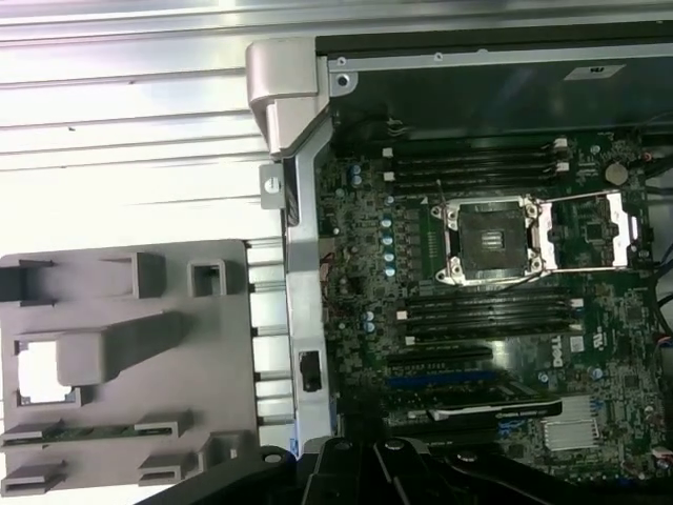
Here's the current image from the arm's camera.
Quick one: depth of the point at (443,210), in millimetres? 361 millimetres
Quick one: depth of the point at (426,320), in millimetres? 356 millimetres
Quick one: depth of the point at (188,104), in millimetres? 378 millimetres
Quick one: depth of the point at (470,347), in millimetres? 357 millimetres
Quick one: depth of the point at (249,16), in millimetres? 381 millimetres
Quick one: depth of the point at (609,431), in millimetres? 358 millimetres
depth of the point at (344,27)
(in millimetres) 383 millimetres
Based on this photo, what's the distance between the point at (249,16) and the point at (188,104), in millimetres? 100 millimetres
